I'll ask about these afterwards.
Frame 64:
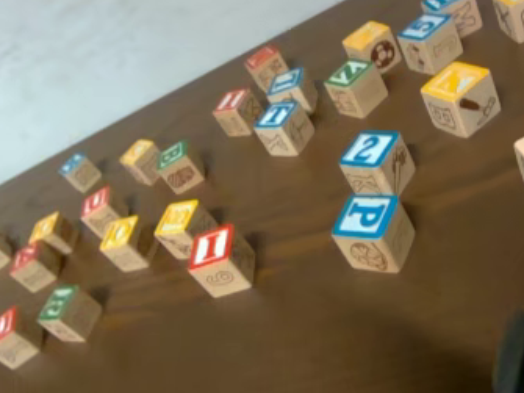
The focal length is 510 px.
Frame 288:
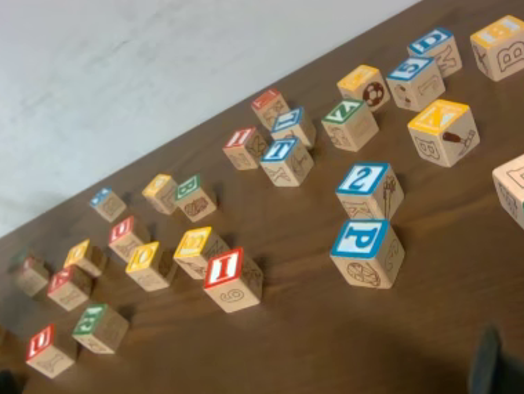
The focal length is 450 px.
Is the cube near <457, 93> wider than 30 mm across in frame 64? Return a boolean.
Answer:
true
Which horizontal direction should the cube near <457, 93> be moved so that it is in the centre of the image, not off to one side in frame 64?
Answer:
left
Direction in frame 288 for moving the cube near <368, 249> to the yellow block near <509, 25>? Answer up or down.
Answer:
up
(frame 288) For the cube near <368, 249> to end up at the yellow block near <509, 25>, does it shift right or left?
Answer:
right
